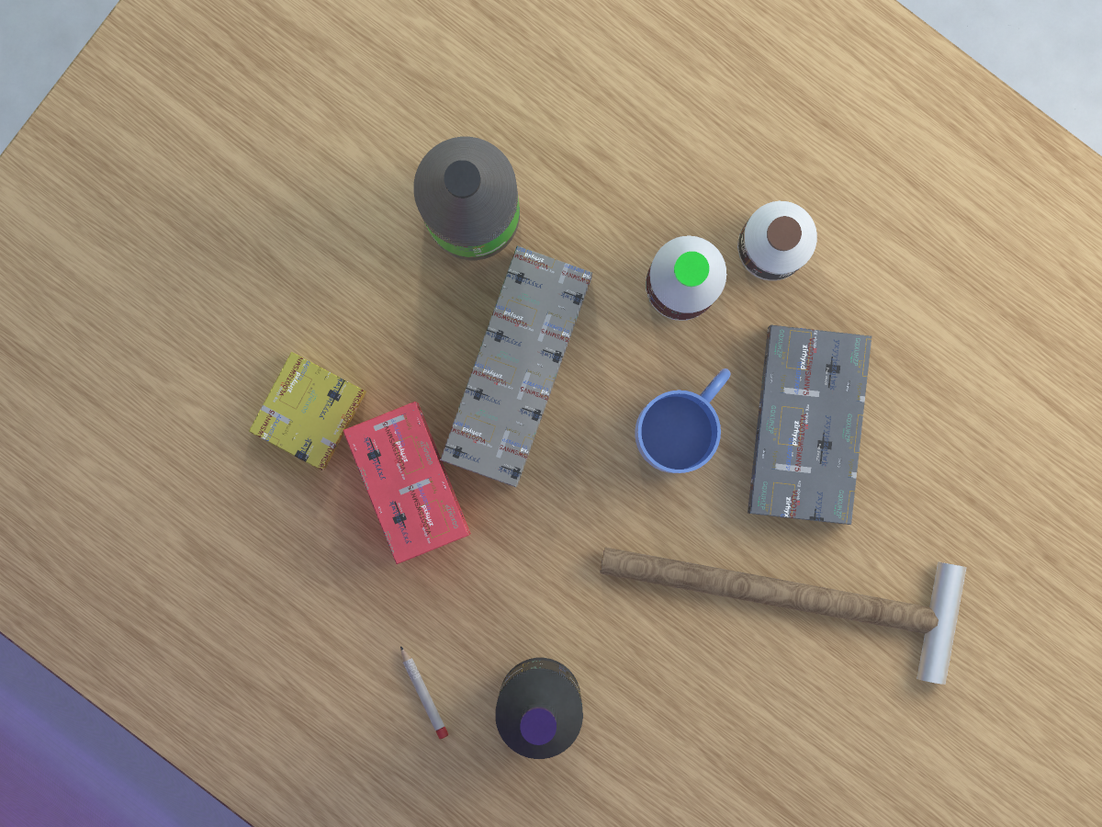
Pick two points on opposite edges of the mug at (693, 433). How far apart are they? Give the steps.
True span ≈ 7.3 cm
Opposite edges: (676, 391), (705, 463)
Span in pixels = √((705 - 676)² + (463 - 391)²) = 78 px
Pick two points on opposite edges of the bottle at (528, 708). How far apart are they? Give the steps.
True span ≈ 7.3 cm
Opposite edges: (496, 708), (581, 708)
Span in pixels = 581 - 496 = 85 px
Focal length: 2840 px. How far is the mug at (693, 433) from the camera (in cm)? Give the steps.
Distance from the camera = focal length · true span / span in pixels = 2840 · 7.3 / 78 = 265.8 cm
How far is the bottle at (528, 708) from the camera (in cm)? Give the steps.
Distance from the camera = focal length · true span / span in pixels = 2840 · 7.3 / 85 = 243.9 cm
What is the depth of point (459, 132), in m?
2.651
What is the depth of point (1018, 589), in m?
2.641
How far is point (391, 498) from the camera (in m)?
2.570
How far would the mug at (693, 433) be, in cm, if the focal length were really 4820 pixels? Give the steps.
Distance from the camera = focal length · true span / span in pixels = 4820 · 7.3 / 78 = 451.1 cm
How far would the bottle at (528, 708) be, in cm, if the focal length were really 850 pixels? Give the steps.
Distance from the camera = focal length · true span / span in pixels = 850 · 7.3 / 85 = 73.0 cm
